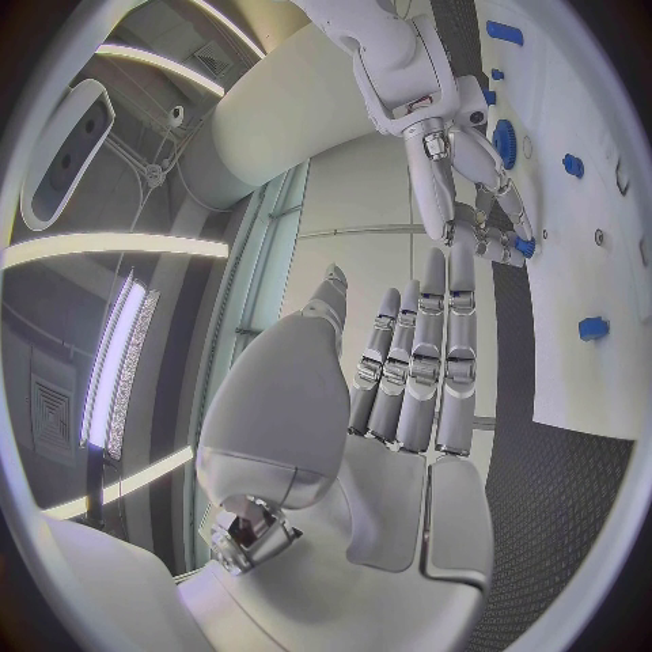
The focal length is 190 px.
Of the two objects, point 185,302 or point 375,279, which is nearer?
point 375,279

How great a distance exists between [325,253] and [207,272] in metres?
1.15

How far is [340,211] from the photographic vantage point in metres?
1.06

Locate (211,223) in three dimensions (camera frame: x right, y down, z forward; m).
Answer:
(-1.090, -0.770, 1.426)

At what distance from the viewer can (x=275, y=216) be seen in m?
2.01

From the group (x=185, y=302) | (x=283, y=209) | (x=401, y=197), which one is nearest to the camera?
(x=401, y=197)

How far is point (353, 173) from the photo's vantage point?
3.471ft

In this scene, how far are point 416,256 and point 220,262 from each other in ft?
4.99

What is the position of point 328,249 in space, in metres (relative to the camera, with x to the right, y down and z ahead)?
(-0.002, -0.369, 1.067)

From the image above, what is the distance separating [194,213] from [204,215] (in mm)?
93

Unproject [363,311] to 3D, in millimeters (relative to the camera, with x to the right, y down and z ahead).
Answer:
(174, -59, 909)

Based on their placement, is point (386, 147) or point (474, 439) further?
point (386, 147)

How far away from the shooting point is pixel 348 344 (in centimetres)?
91.3

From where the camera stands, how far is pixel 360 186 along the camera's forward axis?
101.8 centimetres

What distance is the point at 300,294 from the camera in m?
1.11

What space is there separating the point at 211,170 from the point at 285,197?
105.9 cm

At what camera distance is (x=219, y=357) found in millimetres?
1552

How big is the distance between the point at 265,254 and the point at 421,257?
1.69 m

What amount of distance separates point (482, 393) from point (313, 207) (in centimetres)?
129.7

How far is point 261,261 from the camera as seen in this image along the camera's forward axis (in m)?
1.97

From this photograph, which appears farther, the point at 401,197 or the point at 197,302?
the point at 197,302

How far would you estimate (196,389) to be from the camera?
4.089 feet

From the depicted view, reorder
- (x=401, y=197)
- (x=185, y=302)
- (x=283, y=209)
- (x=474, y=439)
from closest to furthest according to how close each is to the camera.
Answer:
(x=474, y=439) → (x=401, y=197) → (x=185, y=302) → (x=283, y=209)
